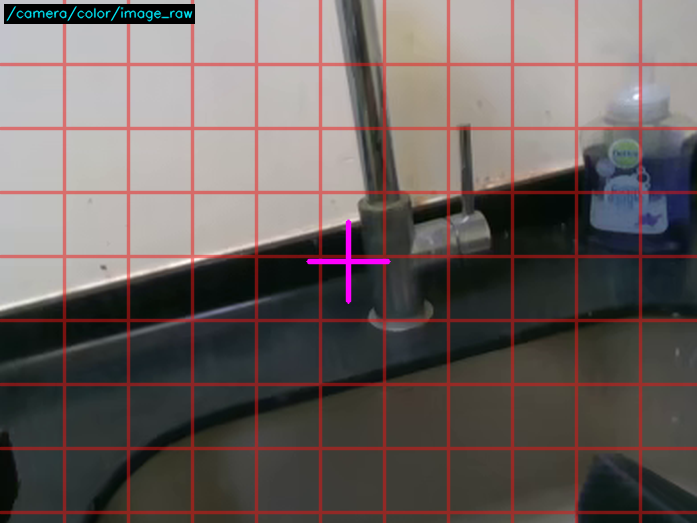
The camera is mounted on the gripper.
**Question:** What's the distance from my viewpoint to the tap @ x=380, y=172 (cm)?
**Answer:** 41 cm.

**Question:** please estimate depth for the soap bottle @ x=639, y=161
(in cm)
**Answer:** 47 cm.

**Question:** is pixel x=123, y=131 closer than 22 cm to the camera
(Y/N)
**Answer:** N.

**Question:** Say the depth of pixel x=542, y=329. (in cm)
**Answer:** 42 cm.

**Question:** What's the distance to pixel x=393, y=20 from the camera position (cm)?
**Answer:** 47 cm.

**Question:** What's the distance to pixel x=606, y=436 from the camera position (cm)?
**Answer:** 45 cm.

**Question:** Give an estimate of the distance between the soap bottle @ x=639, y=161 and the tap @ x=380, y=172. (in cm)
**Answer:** 21 cm.

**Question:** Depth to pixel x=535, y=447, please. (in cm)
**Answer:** 44 cm.

